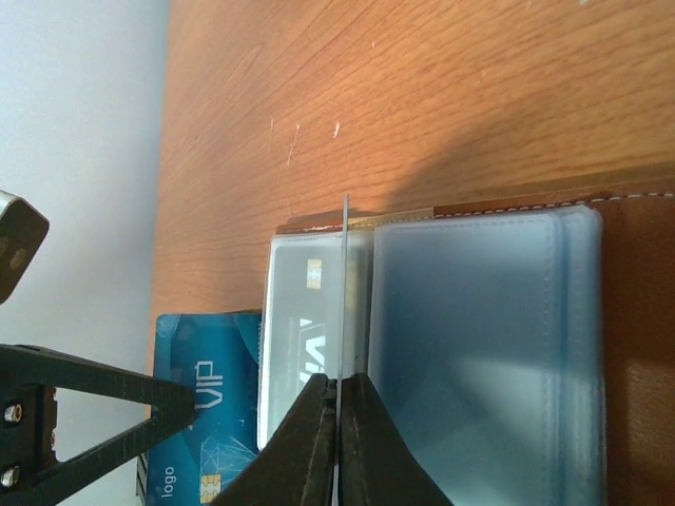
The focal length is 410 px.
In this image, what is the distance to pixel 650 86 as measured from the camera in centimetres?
7.5

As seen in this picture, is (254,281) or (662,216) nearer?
(662,216)

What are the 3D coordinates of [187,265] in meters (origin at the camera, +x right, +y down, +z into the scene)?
(-0.130, 0.012, 0.357)

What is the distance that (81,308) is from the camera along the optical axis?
0.52 metres

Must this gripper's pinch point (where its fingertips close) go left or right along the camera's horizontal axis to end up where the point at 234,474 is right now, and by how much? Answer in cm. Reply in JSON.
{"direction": "left", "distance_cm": 4.6}

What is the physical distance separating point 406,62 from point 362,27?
0.04 m

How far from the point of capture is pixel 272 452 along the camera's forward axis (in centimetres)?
5.9

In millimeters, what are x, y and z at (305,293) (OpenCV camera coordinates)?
(-12, 16, 156)

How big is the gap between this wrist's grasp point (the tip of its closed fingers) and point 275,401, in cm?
8.2

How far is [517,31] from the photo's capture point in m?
0.10

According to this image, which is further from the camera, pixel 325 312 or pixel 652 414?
pixel 325 312

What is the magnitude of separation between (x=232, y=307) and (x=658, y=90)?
228 mm

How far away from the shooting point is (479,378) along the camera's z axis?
9.6 centimetres

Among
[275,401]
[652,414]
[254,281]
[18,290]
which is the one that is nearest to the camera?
[652,414]

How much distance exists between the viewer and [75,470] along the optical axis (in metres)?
0.15

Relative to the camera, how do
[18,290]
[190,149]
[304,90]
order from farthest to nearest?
[18,290], [190,149], [304,90]

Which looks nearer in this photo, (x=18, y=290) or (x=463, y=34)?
(x=463, y=34)

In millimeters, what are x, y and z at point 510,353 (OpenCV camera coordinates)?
(38, 23, 90)

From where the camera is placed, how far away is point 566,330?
79mm

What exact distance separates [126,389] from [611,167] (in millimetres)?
179

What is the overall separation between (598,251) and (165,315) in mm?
169

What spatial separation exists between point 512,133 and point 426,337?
2.18 inches

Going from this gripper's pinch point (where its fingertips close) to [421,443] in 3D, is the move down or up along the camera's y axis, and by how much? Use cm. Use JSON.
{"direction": "down", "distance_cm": 1.8}

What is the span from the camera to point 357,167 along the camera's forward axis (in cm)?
15.2

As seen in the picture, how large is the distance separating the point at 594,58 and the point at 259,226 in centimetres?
17.3

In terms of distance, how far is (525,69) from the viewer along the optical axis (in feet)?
0.32

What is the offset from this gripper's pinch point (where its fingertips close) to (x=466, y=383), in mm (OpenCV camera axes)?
(30, -1, 3)
